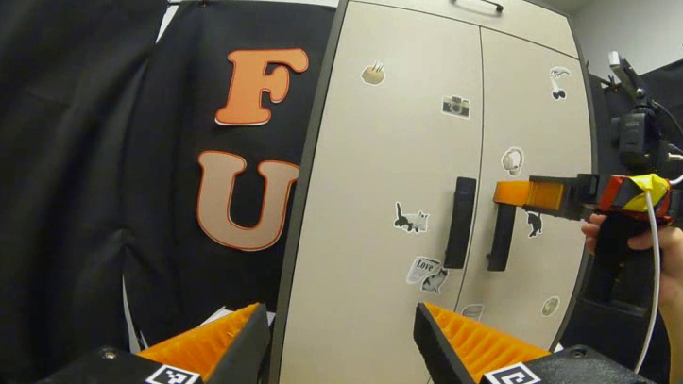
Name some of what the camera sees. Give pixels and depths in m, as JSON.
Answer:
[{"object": "shoe cabinet", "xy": [403, 192], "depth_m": 0.436}]

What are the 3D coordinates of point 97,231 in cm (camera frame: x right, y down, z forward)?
(-71.1, 15.8, 67.0)

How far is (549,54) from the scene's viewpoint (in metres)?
0.437

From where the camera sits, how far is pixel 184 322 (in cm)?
90.1

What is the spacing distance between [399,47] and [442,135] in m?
0.188

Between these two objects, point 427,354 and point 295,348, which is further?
point 295,348

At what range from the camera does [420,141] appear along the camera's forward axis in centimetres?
44.0

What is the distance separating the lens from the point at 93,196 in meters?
0.649

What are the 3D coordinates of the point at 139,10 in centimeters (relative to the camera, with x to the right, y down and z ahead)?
(-66.6, -63.6, 64.0)

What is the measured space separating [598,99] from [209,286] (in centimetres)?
157.2

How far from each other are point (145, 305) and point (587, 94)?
1.394 metres

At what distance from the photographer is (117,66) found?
0.630 meters

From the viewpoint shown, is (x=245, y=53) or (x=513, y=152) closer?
(x=513, y=152)

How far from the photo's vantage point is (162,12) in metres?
0.774

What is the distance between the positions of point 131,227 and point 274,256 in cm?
47.3

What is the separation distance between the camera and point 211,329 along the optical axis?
11.4cm

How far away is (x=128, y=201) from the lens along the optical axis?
2.526 feet

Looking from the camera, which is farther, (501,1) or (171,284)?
(171,284)
